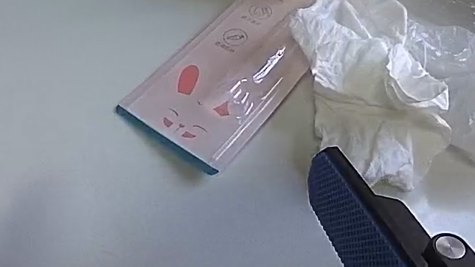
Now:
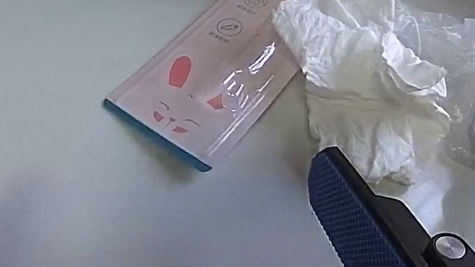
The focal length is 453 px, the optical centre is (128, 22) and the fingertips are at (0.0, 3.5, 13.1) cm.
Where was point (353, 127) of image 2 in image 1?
[355, 130]
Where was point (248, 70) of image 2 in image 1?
[253, 79]
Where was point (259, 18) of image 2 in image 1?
[264, 29]
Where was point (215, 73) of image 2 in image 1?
[222, 81]
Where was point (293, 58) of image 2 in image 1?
[305, 60]
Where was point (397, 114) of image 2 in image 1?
[399, 122]
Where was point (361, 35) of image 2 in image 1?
[372, 45]
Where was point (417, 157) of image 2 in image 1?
[416, 164]
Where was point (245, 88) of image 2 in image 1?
[250, 96]
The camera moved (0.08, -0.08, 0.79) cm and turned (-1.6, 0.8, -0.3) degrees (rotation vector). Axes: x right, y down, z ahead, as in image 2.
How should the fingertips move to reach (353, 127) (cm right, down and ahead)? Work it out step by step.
In image 1: (355, 130)
Lens distortion: too large to triangulate
Estimated depth ≈ 15.1 cm
Right of the camera ≈ 8.4 cm
Down from the camera ≈ 3.9 cm
Offset = (right, down, depth) - fingertips = (8.4, 3.9, 15.1) - (0.0, 3.5, 13.1) = (8.4, 0.4, 2.0) cm
Between the fingers? no
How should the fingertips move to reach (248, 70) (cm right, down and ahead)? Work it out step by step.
In image 1: (253, 79)
Lens distortion: small
Without the rotation = (253, 79) rotated by (1.6, -0.8, 0.3) degrees = (246, 67)
Shift in y = 67 - 70 = -3 px, too small to triangulate
Estimated depth ≈ 17.8 cm
Right of the camera ≈ 4.9 cm
Down from the camera ≈ 1.9 cm
Offset = (right, down, depth) - fingertips = (4.9, 1.9, 17.8) - (0.0, 3.5, 13.1) = (4.9, -1.6, 4.7) cm
Between the fingers? no
